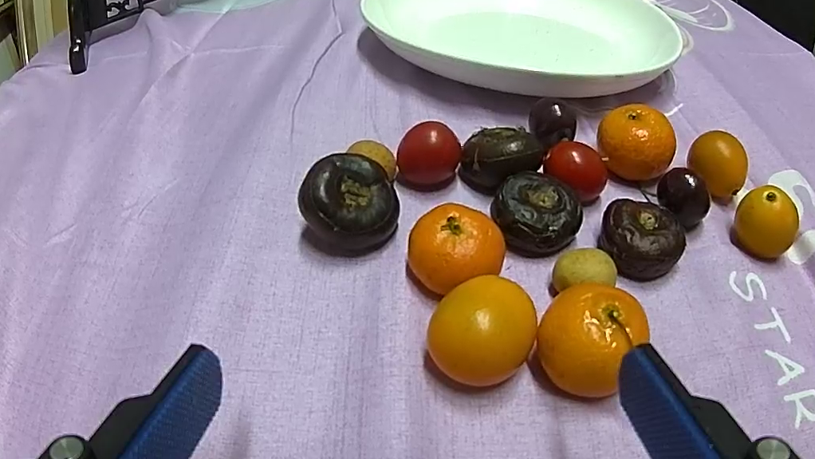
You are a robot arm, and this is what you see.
> Suppose a toy car drives from the smaller orange fruit at pixel (765, 224) straight to the photo's left side. Does it have to cross the middle of the photo?
yes
> If you rotated the image a full 360 degrees, which side of the smooth round orange at pixel (482, 329) would the smaller orange fruit at pixel (765, 224) be on, right or left?
right
